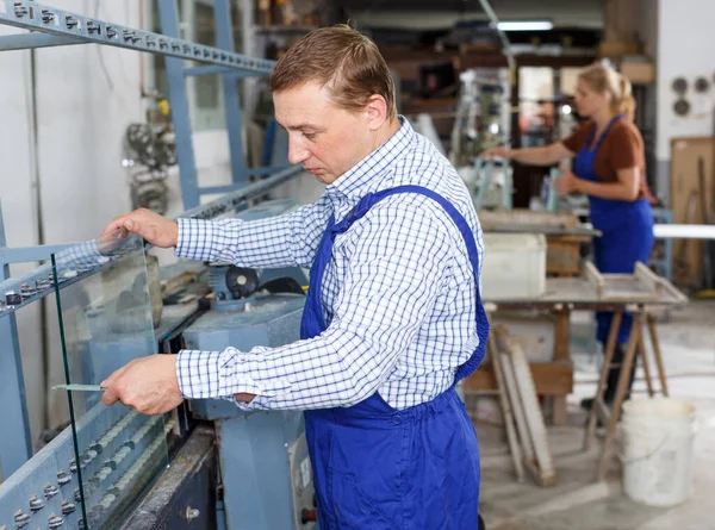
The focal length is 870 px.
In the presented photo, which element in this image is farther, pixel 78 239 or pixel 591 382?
pixel 591 382

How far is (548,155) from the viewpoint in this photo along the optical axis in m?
4.52

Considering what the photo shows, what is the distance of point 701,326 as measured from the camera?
19.2 ft

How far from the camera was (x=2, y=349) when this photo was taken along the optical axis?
1605mm

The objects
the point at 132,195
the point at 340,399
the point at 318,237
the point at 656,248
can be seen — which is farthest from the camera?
the point at 656,248

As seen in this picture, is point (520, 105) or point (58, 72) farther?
point (520, 105)

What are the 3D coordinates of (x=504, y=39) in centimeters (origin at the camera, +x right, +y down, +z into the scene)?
(130, -199, 766)

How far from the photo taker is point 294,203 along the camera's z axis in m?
2.59

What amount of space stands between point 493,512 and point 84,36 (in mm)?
2329

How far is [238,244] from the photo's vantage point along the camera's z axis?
185 centimetres

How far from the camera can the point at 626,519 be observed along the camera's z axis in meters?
3.12

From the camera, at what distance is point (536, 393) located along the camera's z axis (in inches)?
155

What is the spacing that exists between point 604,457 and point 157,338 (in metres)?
2.25

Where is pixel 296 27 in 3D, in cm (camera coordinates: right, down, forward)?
(-43, -167, 611)

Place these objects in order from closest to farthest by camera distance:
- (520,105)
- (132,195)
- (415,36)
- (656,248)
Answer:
(132,195) → (656,248) → (520,105) → (415,36)

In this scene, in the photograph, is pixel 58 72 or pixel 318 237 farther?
pixel 58 72

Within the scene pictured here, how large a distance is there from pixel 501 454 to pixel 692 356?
6.46ft

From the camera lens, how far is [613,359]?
12.8ft

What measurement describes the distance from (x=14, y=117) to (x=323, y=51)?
1702mm

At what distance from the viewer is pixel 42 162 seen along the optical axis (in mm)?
2891

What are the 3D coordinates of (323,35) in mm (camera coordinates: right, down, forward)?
(-55, -370, 1396)

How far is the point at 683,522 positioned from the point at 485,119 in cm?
351

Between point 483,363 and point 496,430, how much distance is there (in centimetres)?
33
